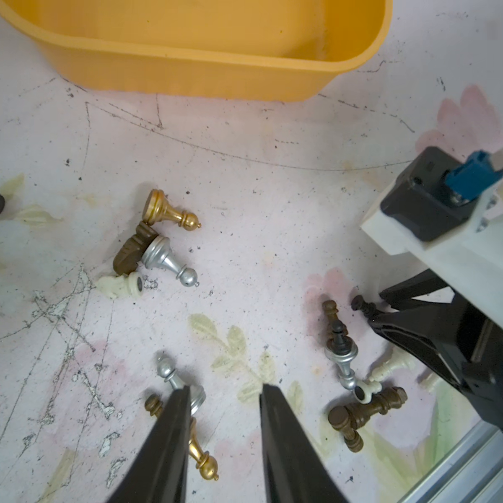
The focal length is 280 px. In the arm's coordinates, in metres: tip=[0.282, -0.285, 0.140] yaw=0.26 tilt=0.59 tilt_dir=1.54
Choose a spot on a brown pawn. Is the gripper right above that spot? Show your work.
Brown pawn: at (129, 255)
Spot straight below the gripper: (197, 330)
Offset right in the picture ≈ -0.048 m
Offset up in the picture ≈ 0.052 m
Picture right, in the arm's axes = (cos(yaw), sin(yaw)) = (cos(0.26), sin(0.26)) = (0.966, 0.257)
Picture up, in the arm's axes = (-sin(yaw), cos(yaw)) = (-0.257, 0.966)
Move = offset right × picture right + offset up × picture up = -0.048 × (0.966, 0.257) + 0.052 × (-0.257, 0.966) = (-0.060, 0.038) m
Goal = tip + move = (0.282, -0.285) + (-0.060, 0.038) = (0.222, -0.247) m
Length of the move = √((-0.060)² + 0.038²) = 0.071 m
Lined up (within 0.02 m)? 0.071 ≥ 0.02, so no
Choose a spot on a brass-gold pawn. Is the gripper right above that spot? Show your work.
Brass-gold pawn: at (157, 212)
Spot straight below the gripper: (197, 330)
Offset right in the picture ≈ -0.029 m
Offset up in the picture ≈ 0.080 m
Picture right, in the arm's axes = (cos(yaw), sin(yaw)) = (cos(0.26), sin(0.26)) = (0.966, 0.257)
Picture up, in the arm's axes = (-sin(yaw), cos(yaw)) = (-0.257, 0.966)
Move = offset right × picture right + offset up × picture up = -0.029 × (0.966, 0.257) + 0.080 × (-0.257, 0.966) = (-0.049, 0.070) m
Goal = tip + move = (0.282, -0.285) + (-0.049, 0.070) = (0.233, -0.215) m
Length of the move = √((-0.049)² + 0.070²) = 0.085 m
Lined up (within 0.02 m)? 0.085 ≥ 0.02, so no
